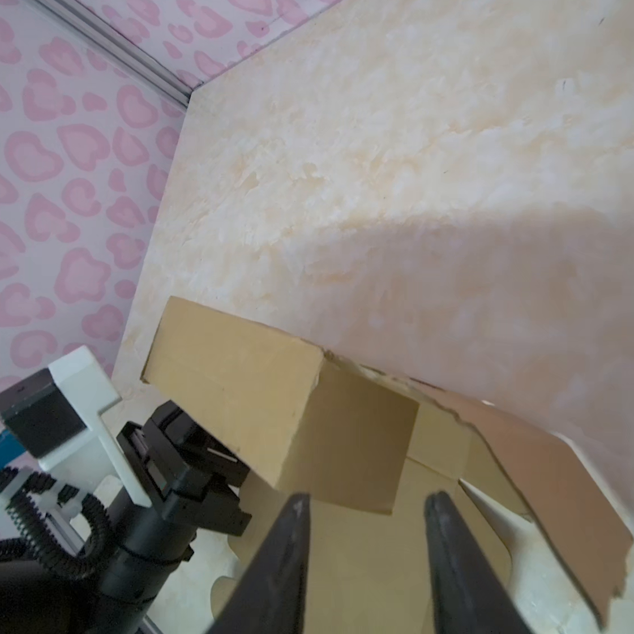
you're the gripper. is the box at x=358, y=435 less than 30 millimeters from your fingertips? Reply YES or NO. NO
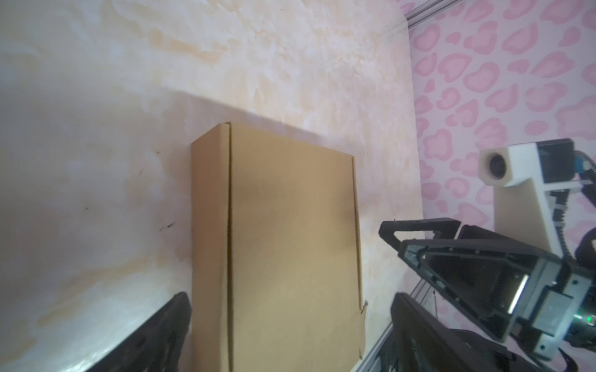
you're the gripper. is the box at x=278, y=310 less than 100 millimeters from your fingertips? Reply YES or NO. YES
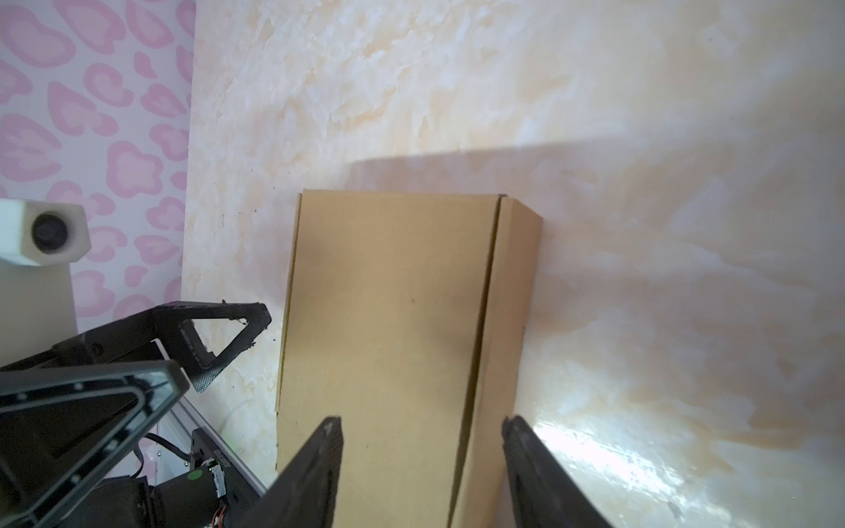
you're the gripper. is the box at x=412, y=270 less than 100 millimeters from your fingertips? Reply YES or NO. YES
